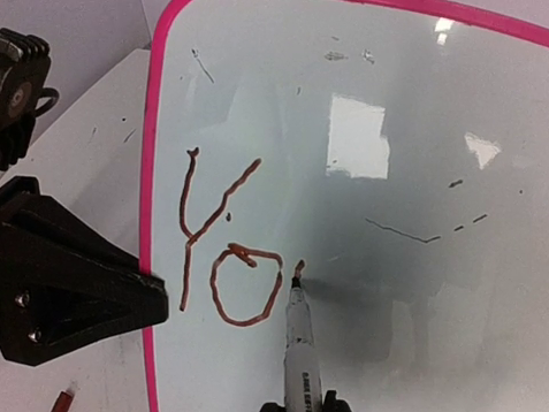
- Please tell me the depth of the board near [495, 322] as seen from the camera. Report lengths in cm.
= 12.2
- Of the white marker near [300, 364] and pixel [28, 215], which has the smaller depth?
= white marker near [300, 364]
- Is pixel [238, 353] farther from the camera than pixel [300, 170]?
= Yes.
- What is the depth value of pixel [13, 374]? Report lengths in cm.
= 30.4
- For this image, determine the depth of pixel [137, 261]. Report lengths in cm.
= 17.4
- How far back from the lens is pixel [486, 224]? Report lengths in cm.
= 11.6
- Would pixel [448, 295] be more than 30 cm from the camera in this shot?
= No.
